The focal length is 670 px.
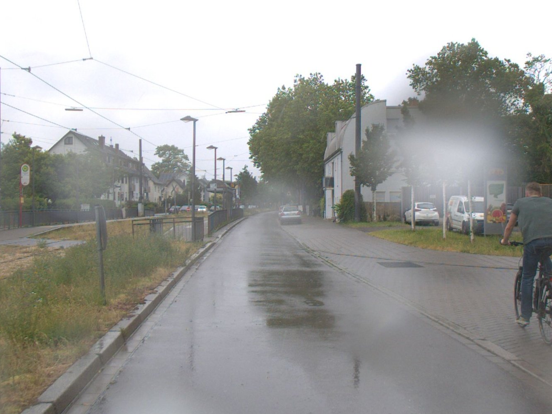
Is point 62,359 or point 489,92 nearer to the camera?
point 62,359

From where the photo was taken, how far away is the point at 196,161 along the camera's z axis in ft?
84.2

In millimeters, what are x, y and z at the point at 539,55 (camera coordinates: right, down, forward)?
(18551, -10171, 47531)

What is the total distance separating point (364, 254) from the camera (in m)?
20.5

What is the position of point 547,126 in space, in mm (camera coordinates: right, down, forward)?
(20127, -5682, 50018)

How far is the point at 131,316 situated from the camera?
8.33m

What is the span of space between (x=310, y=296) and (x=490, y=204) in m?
21.3

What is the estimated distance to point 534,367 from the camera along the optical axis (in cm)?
661

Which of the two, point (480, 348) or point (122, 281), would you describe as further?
point (122, 281)

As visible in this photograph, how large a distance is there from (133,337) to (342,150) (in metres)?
47.0

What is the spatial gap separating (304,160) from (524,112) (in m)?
31.1

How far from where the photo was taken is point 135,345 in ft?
23.9

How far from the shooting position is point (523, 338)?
24.9 ft

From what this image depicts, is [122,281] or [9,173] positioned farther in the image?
[9,173]

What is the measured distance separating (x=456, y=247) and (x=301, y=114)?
55.0 m

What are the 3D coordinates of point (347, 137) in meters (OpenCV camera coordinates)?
(5.74, -5.33, 53.82)

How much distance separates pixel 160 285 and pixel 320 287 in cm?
295

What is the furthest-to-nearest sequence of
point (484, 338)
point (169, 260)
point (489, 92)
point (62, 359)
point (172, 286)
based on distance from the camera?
point (489, 92)
point (169, 260)
point (172, 286)
point (484, 338)
point (62, 359)

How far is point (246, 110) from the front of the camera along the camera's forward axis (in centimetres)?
4953

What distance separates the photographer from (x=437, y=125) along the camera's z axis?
27.4 metres

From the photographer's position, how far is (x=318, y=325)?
8.39 m

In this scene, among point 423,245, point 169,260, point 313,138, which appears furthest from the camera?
point 313,138

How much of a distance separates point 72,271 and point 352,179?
4378cm
